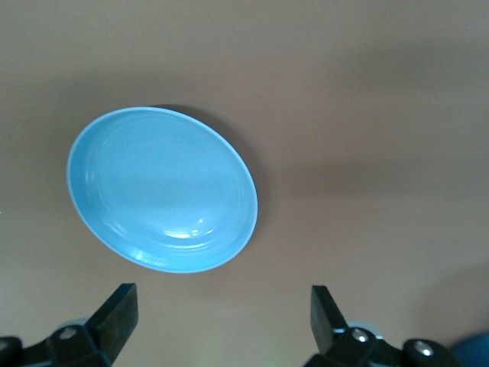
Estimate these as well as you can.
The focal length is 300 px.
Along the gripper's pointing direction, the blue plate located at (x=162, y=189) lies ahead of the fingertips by 0.16m.
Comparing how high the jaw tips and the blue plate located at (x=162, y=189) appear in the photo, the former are lower.
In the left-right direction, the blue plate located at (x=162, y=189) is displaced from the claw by 0.08m to the left.
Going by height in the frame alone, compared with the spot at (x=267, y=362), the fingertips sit higher.
